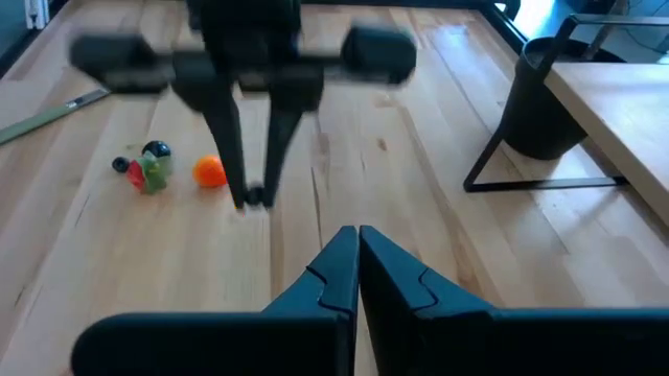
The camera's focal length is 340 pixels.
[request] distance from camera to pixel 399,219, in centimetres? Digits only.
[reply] 32.5
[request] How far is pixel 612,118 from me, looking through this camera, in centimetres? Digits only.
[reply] 20.7
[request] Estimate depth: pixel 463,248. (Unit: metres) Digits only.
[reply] 0.311
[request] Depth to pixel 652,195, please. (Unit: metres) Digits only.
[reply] 0.178
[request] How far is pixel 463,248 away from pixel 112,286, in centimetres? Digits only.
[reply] 29.5
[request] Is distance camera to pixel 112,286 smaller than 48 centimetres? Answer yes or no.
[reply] Yes
